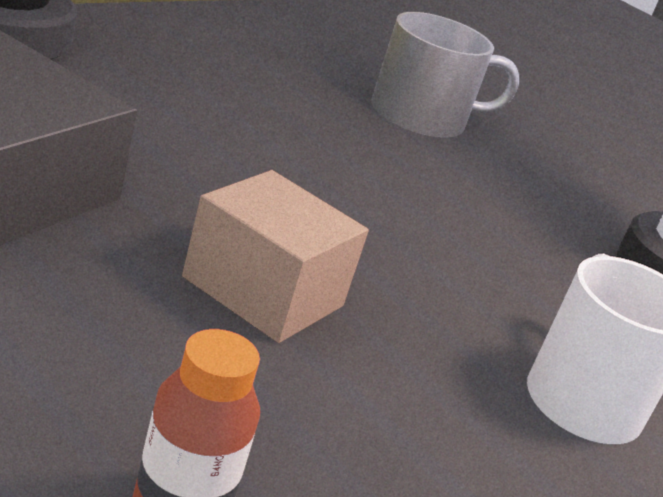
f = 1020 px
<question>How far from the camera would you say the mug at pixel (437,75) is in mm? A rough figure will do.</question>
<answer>859 mm</answer>
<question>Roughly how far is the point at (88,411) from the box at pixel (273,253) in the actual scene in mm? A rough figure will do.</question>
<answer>132 mm</answer>
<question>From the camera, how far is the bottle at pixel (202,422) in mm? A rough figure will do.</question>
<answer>408 mm</answer>
